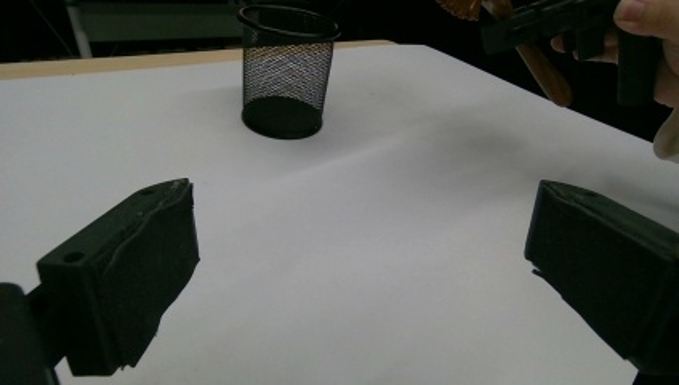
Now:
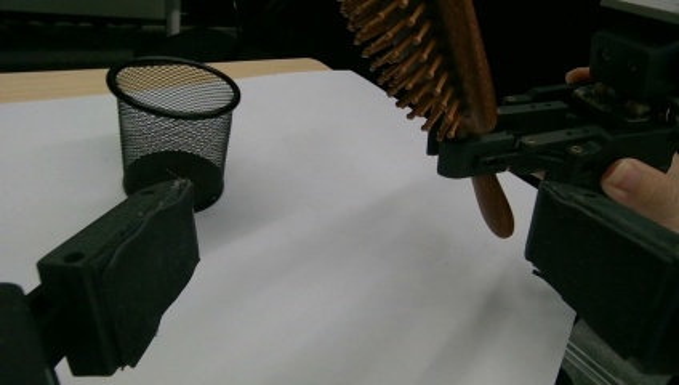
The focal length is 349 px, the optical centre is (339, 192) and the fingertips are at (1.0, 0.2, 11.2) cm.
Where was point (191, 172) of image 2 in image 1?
[296, 111]
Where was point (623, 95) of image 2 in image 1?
out of view
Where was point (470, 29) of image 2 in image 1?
out of view
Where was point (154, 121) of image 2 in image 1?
[271, 55]
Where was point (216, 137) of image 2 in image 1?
[319, 73]
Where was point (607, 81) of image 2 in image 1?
out of view
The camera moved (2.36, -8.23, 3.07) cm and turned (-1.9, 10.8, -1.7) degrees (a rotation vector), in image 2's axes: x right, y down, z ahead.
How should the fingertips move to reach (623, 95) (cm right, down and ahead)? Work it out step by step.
In image 1: out of view, so can't triangulate
Depth by eye ≈ 19.7 cm
Right of the camera ≈ 16.3 cm
Down from the camera ≈ -5.6 cm
From the fingertips = (right, down, depth) - fingertips = (16.3, -5.6, 19.7) - (1.0, 0.2, 11.2) = (15.3, -5.8, 8.5) cm
Is that point where the fingertips would close? no
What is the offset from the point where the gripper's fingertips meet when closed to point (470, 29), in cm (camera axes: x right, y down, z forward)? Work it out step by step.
In image 1: out of view, so can't triangulate
Depth by eye ≈ 13.5 cm
Right of the camera = (x - centre x) * depth / focal length = (470 - 339) * 13.5 / 349 = 5.1 cm
Down from the camera = (y - centre y) * depth / focal length = (29 - 192) * 13.5 / 349 = -6.3 cm
From the fingertips = (right, down, depth) - fingertips = (5.1, -6.3, 13.5) - (1.0, 0.2, 11.2) = (4.1, -6.5, 2.3) cm
Is that point where the fingertips would close? no
